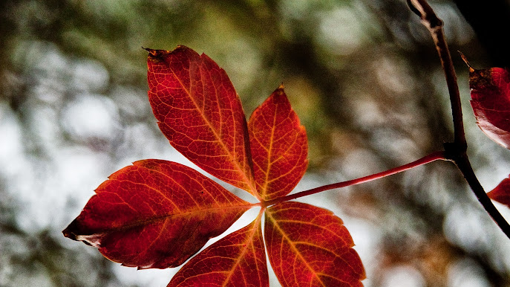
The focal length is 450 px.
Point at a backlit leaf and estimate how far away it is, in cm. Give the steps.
Pixel: (154, 215)
Endpoints: (64, 231), (245, 201)
Size in the image = √((245 - 64)² + (231 - 201)²) = 183 px
True size ≈ 8.0 cm
Distance = focal length · true size / size in the image = 450 · 8.0 / 183 = 19.7 cm
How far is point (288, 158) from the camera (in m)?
0.217
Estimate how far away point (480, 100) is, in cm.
18.7
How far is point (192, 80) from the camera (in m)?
0.195
